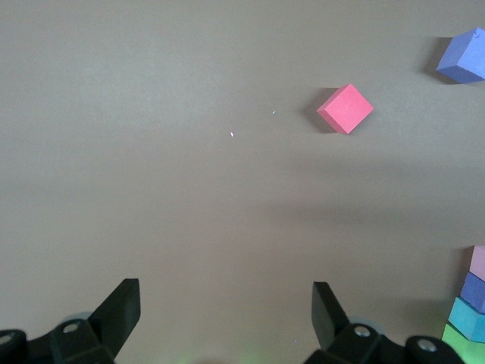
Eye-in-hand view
approach-axis distance from the jaw tips to the pink block seen at (345,109): 35.0 centimeters
the pink block seen at (345,109) left or right of hand: right
Aim at the pink block seen at (345,109) image vertical direction: up
